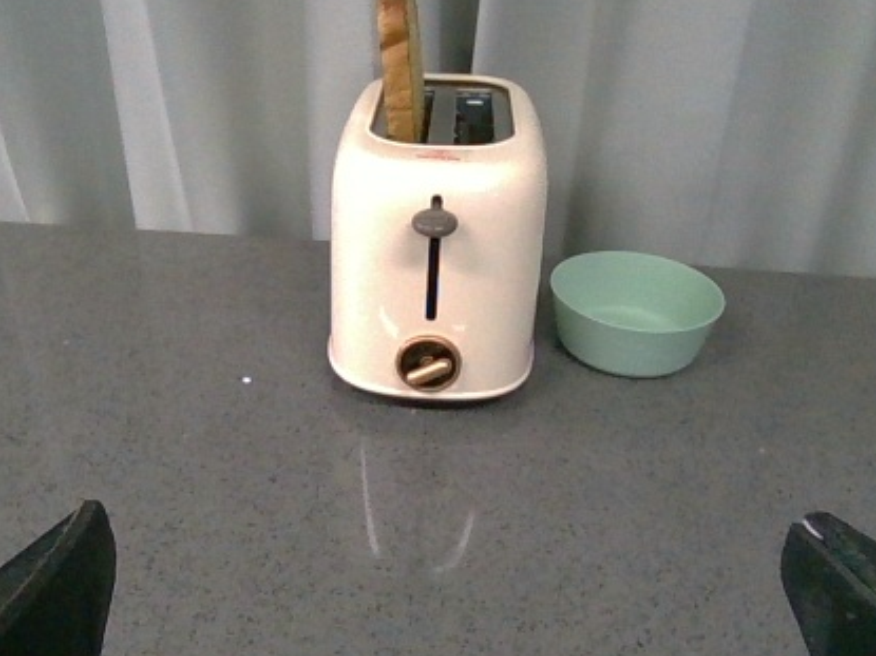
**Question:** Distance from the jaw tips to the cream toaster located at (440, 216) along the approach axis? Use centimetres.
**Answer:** Around 35.1 centimetres

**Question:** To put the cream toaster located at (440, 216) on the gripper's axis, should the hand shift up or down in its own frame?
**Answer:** Down

